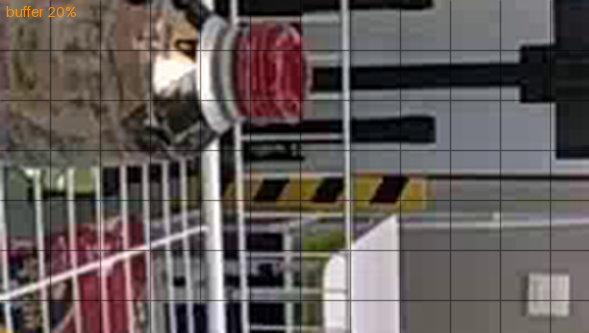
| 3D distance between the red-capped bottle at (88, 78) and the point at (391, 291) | 1.43m. |
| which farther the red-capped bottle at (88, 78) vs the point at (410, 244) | The point at (410, 244). |
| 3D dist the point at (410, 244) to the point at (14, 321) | 1.78m. |
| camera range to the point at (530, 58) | 1.32m. |
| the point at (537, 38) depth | 2.07m. |
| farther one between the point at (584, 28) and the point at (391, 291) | The point at (391, 291). |
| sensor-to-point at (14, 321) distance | 0.52m. |
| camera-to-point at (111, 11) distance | 0.27m. |
